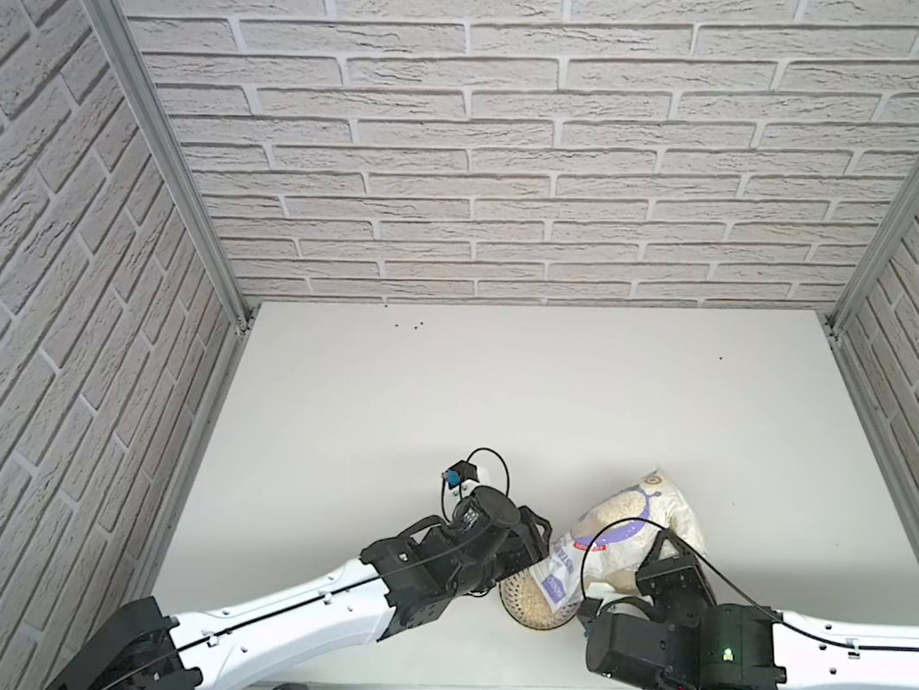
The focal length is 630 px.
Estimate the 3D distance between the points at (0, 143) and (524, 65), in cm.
63.3
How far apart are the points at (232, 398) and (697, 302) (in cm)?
89.4
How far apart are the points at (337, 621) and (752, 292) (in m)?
1.012
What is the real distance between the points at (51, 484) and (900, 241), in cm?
131.8
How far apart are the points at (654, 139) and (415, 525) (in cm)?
69.4
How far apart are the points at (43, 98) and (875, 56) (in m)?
1.075
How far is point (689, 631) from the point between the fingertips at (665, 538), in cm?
18.4
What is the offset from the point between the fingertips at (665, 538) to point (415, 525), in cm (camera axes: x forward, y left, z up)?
-10.7, 28.6, 4.1
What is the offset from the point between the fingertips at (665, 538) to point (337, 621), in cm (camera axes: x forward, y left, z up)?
-23.8, 33.1, -0.8
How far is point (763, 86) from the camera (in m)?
0.916
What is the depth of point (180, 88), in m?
0.920
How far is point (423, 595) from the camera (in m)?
0.580
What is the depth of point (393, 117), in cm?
95.1
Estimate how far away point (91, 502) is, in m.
0.831
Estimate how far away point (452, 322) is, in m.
1.231
